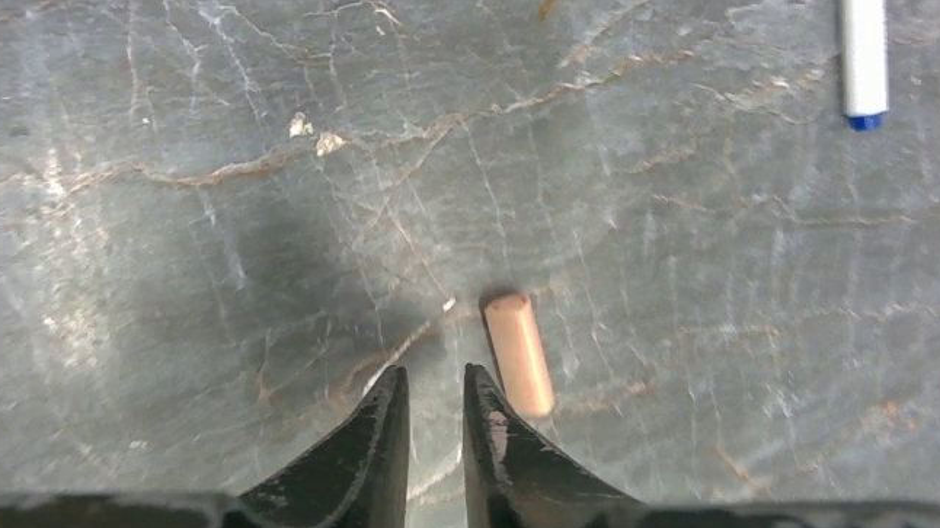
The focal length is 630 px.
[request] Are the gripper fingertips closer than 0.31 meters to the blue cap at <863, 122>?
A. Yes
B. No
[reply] A
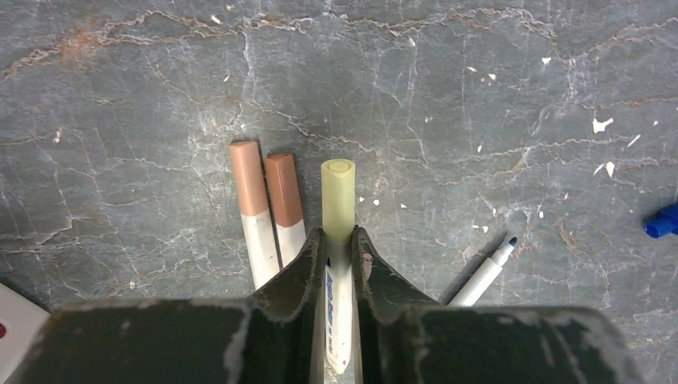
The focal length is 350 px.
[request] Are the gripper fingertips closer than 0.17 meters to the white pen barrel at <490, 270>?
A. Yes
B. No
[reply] A
